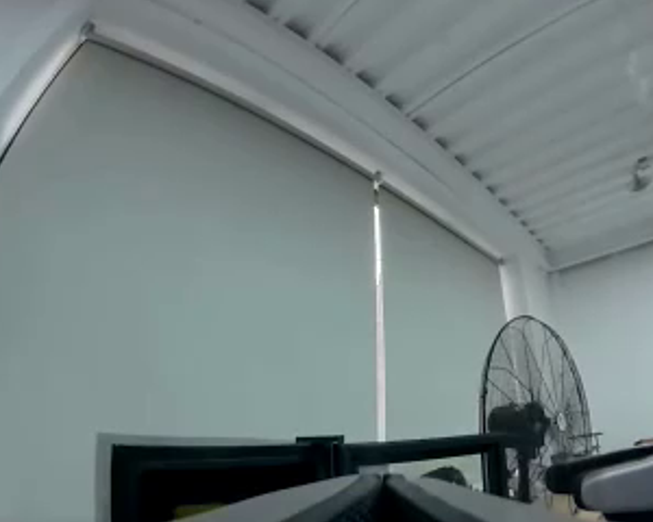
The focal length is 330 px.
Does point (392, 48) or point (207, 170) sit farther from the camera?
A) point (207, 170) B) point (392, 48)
B
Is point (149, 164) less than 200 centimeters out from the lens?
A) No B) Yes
B
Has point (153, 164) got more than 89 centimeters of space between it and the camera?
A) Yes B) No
A
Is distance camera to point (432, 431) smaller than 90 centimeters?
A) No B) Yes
A
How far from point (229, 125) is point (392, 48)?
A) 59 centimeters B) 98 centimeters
B
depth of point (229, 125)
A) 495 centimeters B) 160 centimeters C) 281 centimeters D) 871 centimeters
B
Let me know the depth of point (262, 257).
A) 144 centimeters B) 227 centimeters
A
